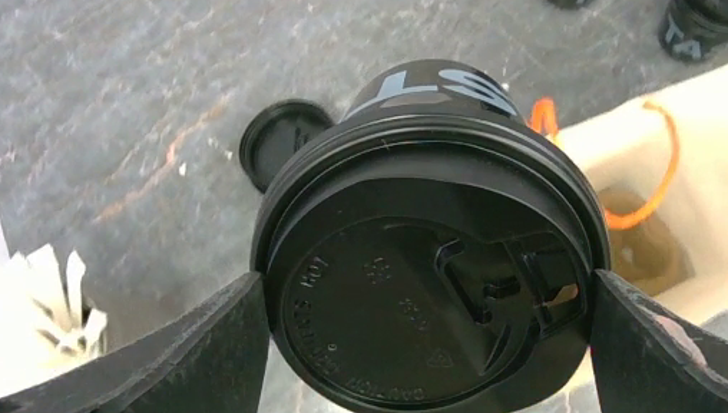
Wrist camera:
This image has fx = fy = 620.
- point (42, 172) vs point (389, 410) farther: point (42, 172)
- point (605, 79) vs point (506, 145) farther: point (605, 79)
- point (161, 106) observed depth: 66.2 centimeters
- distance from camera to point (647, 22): 61.9 centimeters
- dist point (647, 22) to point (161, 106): 51.2 centimeters
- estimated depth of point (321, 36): 66.0 centimeters
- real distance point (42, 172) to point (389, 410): 60.6 centimeters
